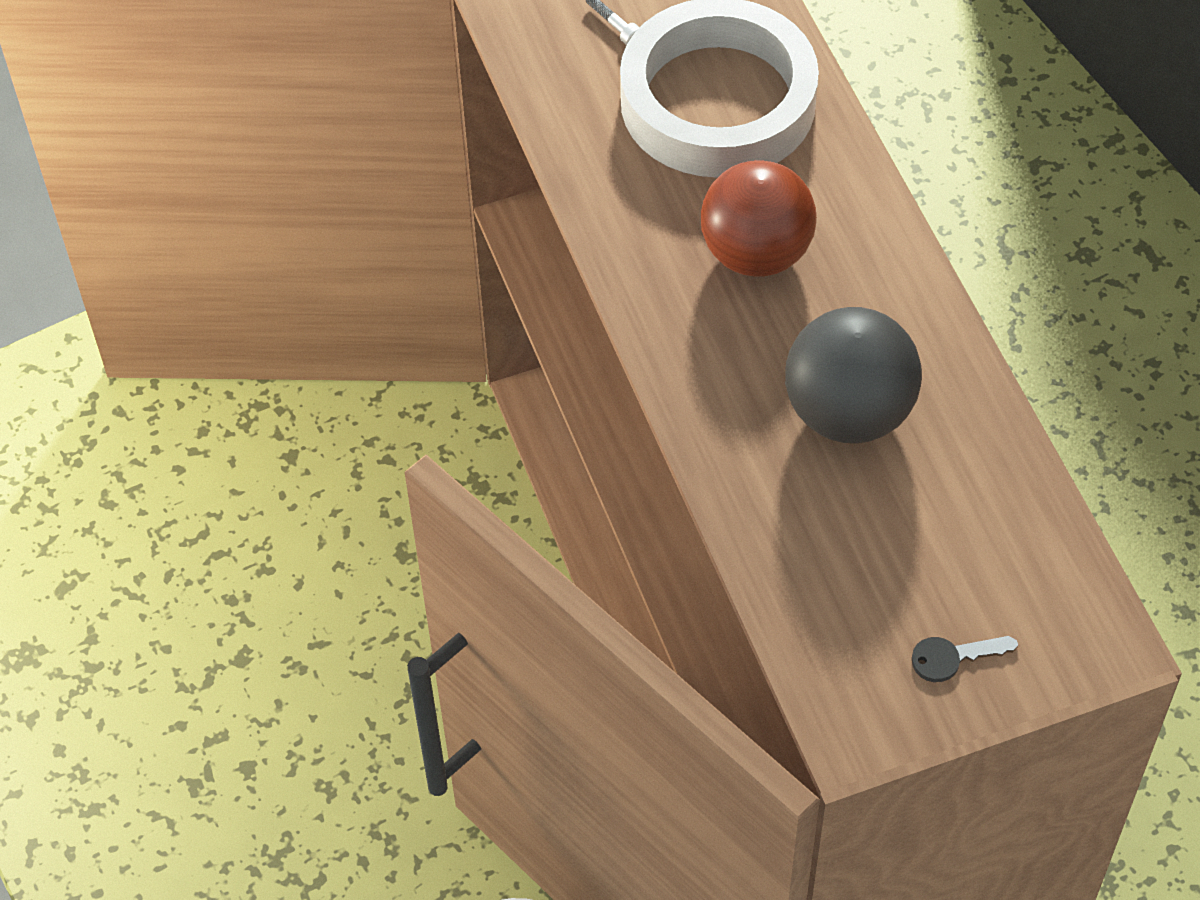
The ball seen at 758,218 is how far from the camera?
3.9 feet

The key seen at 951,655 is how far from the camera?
3.7 feet

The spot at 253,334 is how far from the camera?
5.3 feet

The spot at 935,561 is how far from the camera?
3.8 feet

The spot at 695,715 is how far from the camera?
3.6 feet

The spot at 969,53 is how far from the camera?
6.0 feet

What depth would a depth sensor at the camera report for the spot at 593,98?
4.3 feet

